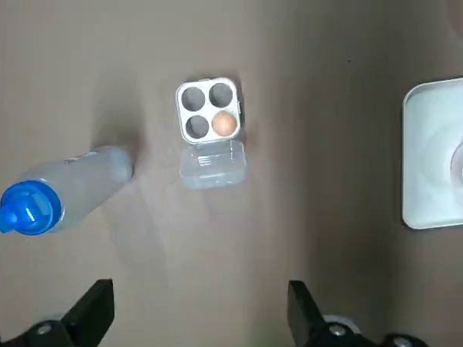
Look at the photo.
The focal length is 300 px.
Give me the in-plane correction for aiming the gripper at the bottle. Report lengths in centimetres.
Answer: Move 18.0 cm left and 2.0 cm up to align with the bottle.
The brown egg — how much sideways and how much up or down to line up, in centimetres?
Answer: Correction is 1.3 cm right and 11.1 cm up.
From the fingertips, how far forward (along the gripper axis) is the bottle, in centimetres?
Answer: About 17.5 cm along the axis.
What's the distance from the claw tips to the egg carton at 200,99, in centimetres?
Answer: The gap is 40.8 cm.
